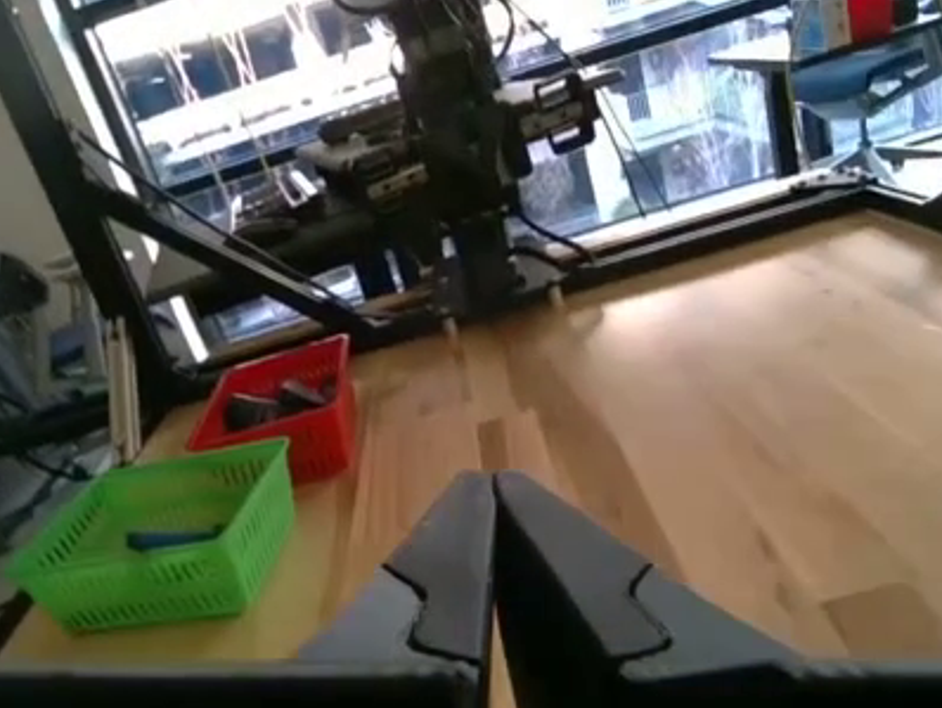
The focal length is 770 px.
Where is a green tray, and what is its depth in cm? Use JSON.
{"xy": [105, 588], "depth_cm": 42.9}
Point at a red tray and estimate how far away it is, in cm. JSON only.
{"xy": [320, 432], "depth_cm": 53.2}
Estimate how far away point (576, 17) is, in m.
3.428
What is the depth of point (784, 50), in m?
2.356
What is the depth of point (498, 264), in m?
0.749
